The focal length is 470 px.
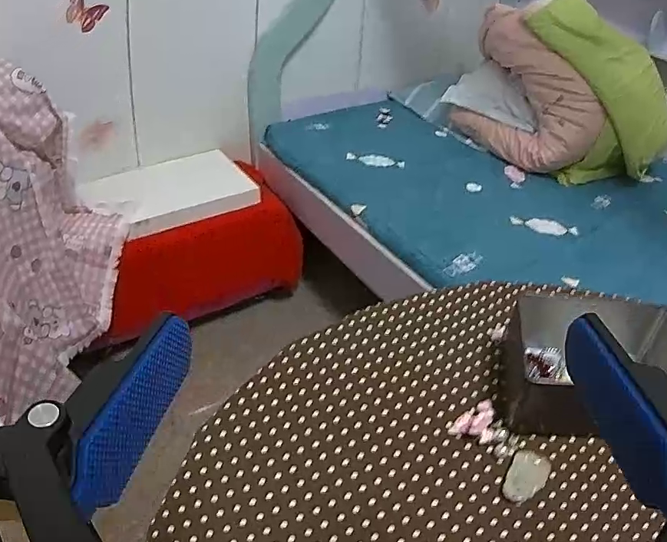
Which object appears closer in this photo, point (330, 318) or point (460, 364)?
point (460, 364)

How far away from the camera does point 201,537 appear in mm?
261

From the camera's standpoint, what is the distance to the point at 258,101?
1406mm

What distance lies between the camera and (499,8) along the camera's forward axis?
1270 mm

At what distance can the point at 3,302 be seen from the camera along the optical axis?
1.872 ft

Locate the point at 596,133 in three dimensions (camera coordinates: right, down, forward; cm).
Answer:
(73.4, -36.4, 112.7)

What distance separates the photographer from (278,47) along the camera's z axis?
133.4 centimetres

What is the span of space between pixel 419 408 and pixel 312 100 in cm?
136.0

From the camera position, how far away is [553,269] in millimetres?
929

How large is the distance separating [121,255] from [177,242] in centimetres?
14.9

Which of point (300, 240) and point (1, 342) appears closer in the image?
point (1, 342)

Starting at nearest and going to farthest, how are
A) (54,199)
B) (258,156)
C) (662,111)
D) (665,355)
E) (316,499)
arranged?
1. (316,499)
2. (665,355)
3. (54,199)
4. (662,111)
5. (258,156)

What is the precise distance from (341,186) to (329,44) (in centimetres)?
58.5

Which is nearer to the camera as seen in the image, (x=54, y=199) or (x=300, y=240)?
(x=54, y=199)

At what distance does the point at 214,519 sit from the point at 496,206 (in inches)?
40.90

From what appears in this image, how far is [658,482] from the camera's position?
61 millimetres

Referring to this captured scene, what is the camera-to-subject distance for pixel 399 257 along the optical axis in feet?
3.309

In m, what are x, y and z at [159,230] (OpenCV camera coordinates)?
(-0.445, -0.089, 1.141)

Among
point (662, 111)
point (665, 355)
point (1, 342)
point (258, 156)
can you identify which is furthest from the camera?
point (258, 156)

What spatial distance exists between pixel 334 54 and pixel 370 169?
1.620 feet

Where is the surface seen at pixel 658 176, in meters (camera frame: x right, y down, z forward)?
(1.085, -0.276, 1.282)

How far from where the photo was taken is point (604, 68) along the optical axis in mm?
1083

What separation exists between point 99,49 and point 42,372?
0.880 m
